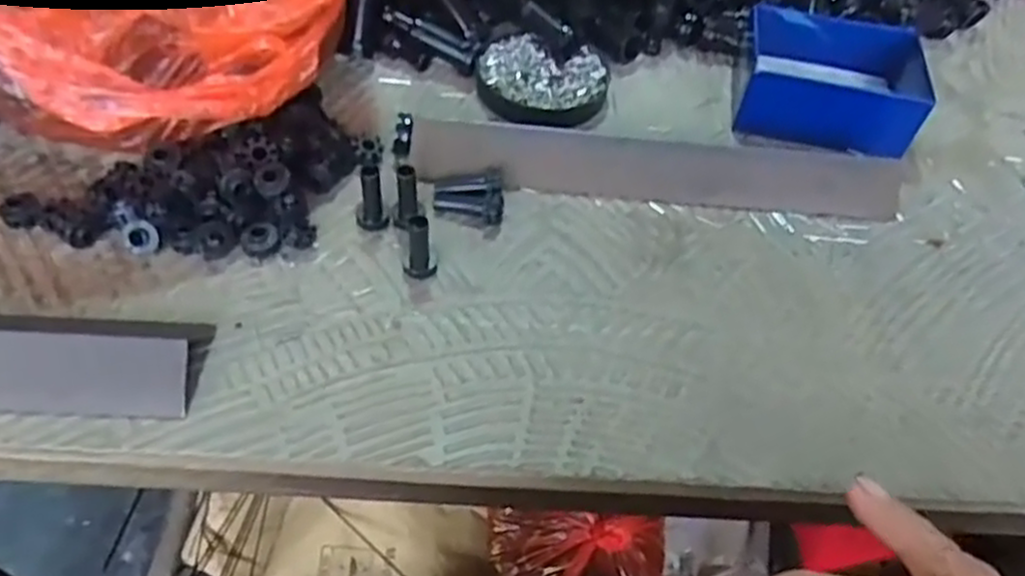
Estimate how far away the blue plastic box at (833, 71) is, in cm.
49.0
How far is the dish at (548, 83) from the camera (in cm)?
49.9
